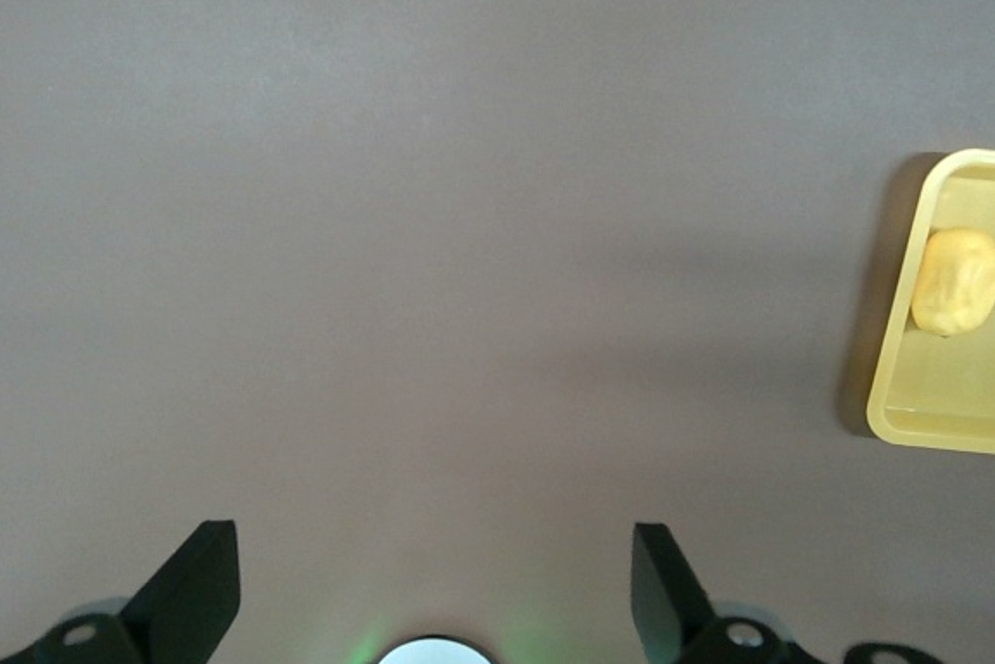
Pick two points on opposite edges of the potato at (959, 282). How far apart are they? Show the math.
Actual span ~ 9.0 cm
Endpoints: (946, 335), (972, 230)
Span in the image = sqrt((972 - 946)**2 + (335 - 230)**2) = 108 px
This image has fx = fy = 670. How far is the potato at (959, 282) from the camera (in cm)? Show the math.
Distance = focal length * actual span / span in the image = 670 * 9.0 / 108 = 55.8 cm
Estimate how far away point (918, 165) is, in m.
0.565
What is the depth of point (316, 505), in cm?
67.0
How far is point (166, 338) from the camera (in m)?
0.637
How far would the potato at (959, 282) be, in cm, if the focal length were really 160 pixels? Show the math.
Distance = focal length * actual span / span in the image = 160 * 9.0 / 108 = 13.3 cm
